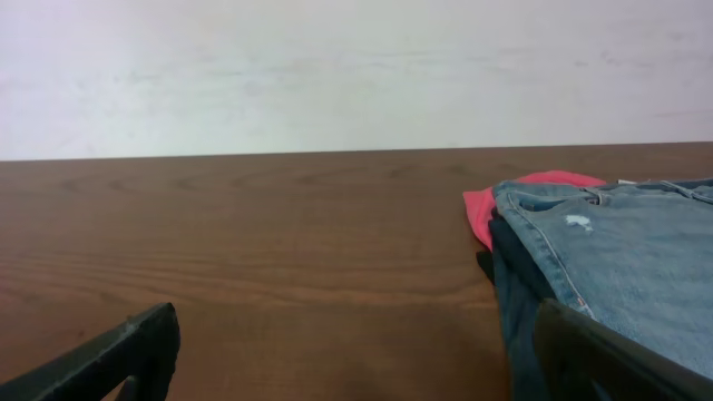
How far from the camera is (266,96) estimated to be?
0.588 meters

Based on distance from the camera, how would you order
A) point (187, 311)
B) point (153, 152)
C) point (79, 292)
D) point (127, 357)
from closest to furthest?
point (127, 357) → point (187, 311) → point (79, 292) → point (153, 152)

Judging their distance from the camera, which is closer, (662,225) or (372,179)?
(662,225)

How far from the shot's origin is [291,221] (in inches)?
17.61

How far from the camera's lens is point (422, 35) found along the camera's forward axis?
52.6cm

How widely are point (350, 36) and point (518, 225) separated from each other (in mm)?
370

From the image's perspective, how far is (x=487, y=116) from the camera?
1.888 feet

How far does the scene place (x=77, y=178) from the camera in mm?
596

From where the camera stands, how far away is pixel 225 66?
22.45 inches

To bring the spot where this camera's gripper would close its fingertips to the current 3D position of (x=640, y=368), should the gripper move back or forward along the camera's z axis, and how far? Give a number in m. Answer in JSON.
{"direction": "back", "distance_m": 0.032}

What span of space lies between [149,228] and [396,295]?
32.3cm

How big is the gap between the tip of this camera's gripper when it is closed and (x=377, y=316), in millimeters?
227

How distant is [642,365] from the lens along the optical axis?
6.3cm

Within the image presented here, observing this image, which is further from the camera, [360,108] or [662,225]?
[360,108]

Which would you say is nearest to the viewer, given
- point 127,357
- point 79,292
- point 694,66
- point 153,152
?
point 127,357

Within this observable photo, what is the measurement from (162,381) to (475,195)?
0.404 m

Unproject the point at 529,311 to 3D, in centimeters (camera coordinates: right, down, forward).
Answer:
(12.9, 8.2, 26.4)

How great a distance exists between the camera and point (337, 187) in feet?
1.687

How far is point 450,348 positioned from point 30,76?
77.3cm

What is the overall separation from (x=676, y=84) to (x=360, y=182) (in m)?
0.493

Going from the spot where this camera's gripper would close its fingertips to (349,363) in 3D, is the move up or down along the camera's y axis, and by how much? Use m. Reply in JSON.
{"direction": "down", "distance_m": 0.090}

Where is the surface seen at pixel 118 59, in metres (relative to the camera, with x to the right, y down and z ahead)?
(-0.380, -0.226, 0.580)

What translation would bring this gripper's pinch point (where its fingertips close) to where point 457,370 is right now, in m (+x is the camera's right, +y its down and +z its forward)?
(0.076, 0.091, 0.168)

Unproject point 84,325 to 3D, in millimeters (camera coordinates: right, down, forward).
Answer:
(-241, 114, 321)

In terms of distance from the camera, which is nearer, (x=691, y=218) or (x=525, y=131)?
(x=691, y=218)

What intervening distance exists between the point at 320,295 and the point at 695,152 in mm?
606

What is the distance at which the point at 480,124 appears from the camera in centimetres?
58.3
